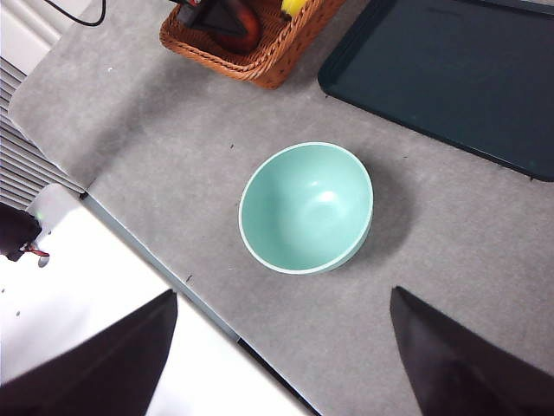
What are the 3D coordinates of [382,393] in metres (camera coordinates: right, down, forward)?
(0.075, 0.143, 0.301)

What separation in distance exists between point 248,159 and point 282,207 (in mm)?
96

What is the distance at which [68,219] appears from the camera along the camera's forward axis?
510 mm

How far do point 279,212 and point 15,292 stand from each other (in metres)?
0.376

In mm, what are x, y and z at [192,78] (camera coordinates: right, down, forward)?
(-123, -173, 528)

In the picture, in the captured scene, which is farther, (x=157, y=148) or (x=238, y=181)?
(x=157, y=148)

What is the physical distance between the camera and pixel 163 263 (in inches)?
16.89

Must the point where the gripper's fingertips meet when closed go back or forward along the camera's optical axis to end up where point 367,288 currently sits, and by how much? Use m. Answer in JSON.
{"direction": "forward", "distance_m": 0.213}

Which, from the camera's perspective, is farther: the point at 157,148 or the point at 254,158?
the point at 157,148

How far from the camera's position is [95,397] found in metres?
0.079

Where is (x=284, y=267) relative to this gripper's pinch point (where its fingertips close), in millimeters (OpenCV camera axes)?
(-1, 18, 186)

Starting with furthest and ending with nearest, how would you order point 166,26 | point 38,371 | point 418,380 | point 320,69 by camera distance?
point 166,26 > point 320,69 > point 418,380 > point 38,371

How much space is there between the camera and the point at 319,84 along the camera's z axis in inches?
17.15

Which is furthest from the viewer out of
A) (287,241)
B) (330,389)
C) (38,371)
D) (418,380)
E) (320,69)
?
(320,69)

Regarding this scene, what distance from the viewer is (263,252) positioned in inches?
12.94

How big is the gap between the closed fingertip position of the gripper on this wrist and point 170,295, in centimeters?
3.5

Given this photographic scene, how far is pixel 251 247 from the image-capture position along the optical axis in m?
0.322

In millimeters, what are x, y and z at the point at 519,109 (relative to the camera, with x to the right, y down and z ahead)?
(205, -84, 340)

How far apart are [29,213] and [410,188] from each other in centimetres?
50.5

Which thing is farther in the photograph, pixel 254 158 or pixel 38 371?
pixel 254 158

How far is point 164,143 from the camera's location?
1.644 ft

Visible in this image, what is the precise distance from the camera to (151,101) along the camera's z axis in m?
0.543

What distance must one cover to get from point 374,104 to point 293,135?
9.0 centimetres

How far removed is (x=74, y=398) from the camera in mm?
72

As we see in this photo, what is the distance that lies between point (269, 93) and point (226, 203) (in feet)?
0.473

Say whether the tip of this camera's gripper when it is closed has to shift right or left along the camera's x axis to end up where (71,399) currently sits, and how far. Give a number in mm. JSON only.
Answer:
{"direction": "left", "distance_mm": 40}

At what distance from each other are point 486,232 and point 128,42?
1.904 feet
